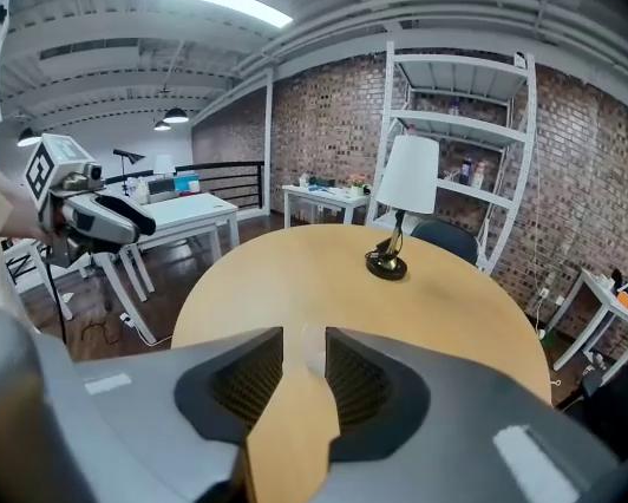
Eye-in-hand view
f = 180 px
**Using depth, how far is the spot at pixel [309, 407] from the spot at pixel [242, 346] in cm? Roughly is fine. Answer in a sentence.**
As the crow flies, the spot at pixel [309, 407] to the spot at pixel [242, 346] is 22cm.

**Is the spot at pixel [347, 245] further away from the camera than the spot at pixel [242, 346]? Reply YES or NO.**
YES

**Estimate how far from the lens the spot at pixel [345, 177] is. In cm, please. Roughly is fine. Answer in a sentence.**
In camera coordinates, the spot at pixel [345, 177] has a depth of 214cm.

**Tell me the distance between the spot at pixel [466, 164] and the spot at pixel [345, 177]. In cm, please. Roughly is fine. Answer in a sentence.**
Measured point to point, the spot at pixel [466, 164] and the spot at pixel [345, 177] are 141cm apart.

**Quick one: the spot at pixel [466, 164] nearer the lens than the spot at pixel [309, 407]? Reply YES or NO.**
NO

**What's the depth to the spot at pixel [279, 158] in cm? Roughly is fine. Answer in a sentence.**
Seen from the camera, the spot at pixel [279, 158] lies at a depth of 279cm.

**Tell me if the spot at pixel [383, 92] is beyond 60cm from the camera. Reply YES or NO.**
YES

